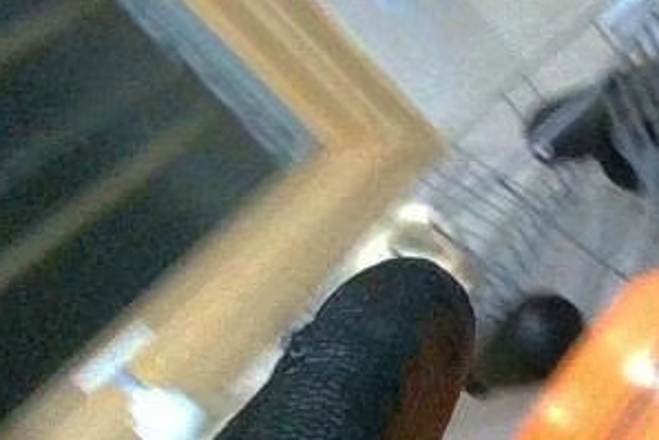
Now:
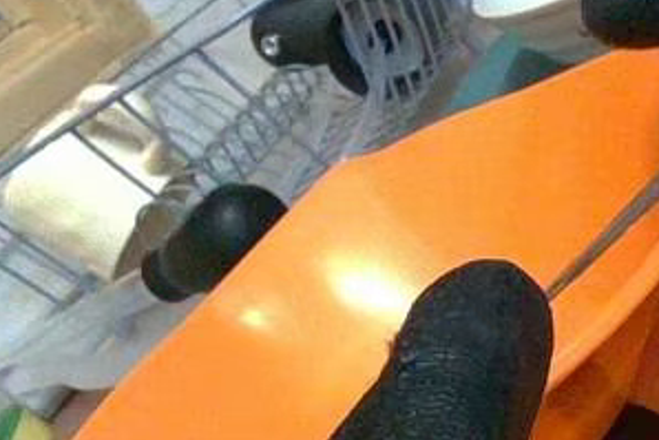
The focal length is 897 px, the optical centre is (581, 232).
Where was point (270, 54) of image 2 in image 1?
[546, 156]
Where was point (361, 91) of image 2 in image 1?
[633, 188]
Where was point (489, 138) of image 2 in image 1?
out of view
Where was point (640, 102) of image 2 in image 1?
out of view
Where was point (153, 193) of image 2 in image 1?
hidden
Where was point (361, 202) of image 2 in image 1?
out of view
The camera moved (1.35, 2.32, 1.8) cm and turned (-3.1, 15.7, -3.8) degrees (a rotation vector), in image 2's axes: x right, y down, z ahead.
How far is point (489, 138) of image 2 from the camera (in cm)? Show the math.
Match in image 1: out of view, so can't triangulate
Estimated depth ≈ 29.5 cm
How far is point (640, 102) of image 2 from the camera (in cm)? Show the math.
Match in image 1: out of view, so can't triangulate
Estimated depth ≈ 25.3 cm
